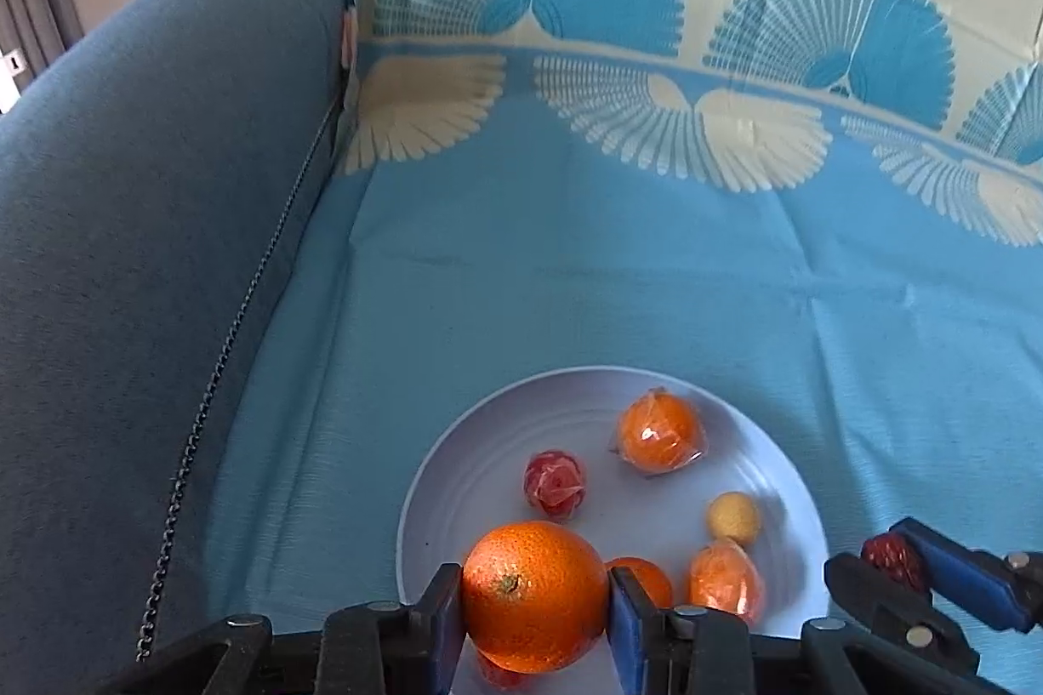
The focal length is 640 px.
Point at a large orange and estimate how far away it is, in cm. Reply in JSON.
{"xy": [537, 586], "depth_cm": 13.5}
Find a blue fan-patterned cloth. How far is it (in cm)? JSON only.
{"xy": [985, 340], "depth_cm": 39.3}
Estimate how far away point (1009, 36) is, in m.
0.422
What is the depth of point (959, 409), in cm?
35.9
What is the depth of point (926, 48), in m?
0.456
